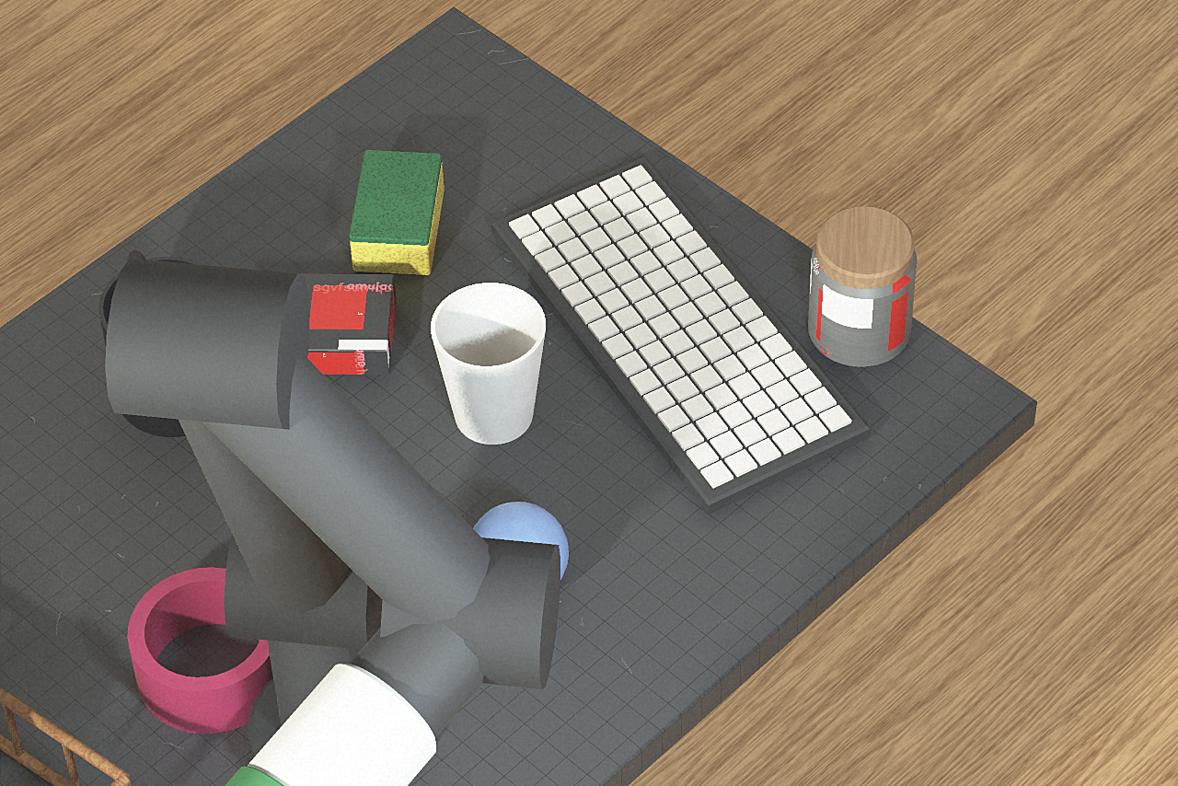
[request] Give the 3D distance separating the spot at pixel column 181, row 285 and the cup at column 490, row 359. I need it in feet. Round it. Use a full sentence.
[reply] distance from the spot at pixel column 181, row 285 to the cup at column 490, row 359 is roughly 2 feet
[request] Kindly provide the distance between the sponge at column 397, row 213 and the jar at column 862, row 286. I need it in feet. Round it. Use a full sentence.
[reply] The 3D distance between the sponge at column 397, row 213 and the jar at column 862, row 286 comes to 1 foot.
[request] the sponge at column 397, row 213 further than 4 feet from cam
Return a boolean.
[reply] True
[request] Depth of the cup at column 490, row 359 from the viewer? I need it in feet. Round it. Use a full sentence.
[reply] The camera is separated from the cup at column 490, row 359 by 7 feet.
